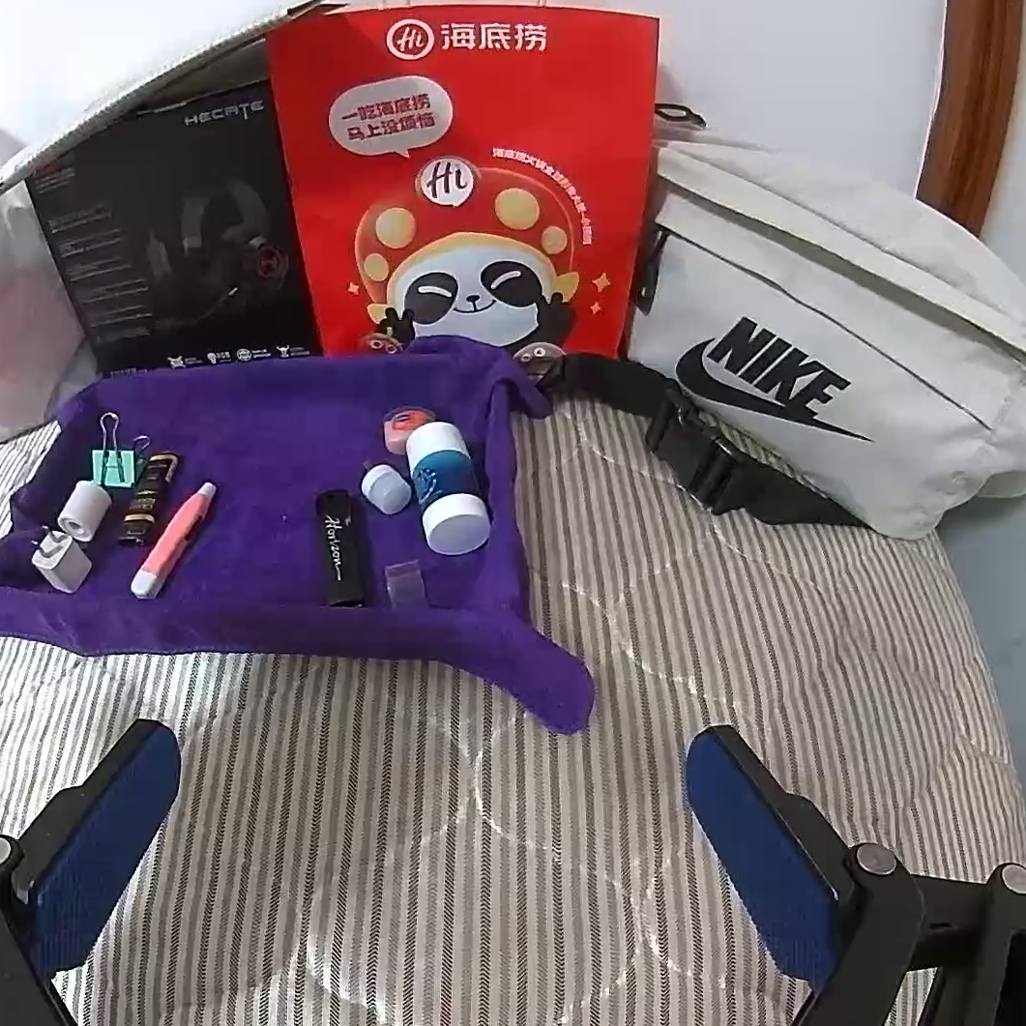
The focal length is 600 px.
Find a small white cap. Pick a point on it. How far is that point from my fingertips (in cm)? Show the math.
Where the fingertips would meet: at (439, 719), depth: about 12.9 cm
Small white cap: at (457, 524), depth: about 31.4 cm
Forward = object depth - fingertip depth = 31.4 - 12.9 = 18.5 cm
Right of the fingertips: about 1.1 cm
Down from the fingertips: about -5.3 cm
Straight-line distance = sqrt(forward^2 + right^2 + down^2) = sqrt(18.5^2 + 1.1^2 + (-5.3)^2) = 19.3 cm
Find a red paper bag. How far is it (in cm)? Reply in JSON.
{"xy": [468, 154], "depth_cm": 30.4}
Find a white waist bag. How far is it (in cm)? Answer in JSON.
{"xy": [828, 315], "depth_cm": 27.7}
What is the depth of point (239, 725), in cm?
28.7
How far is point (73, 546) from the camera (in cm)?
33.1
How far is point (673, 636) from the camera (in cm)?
30.0
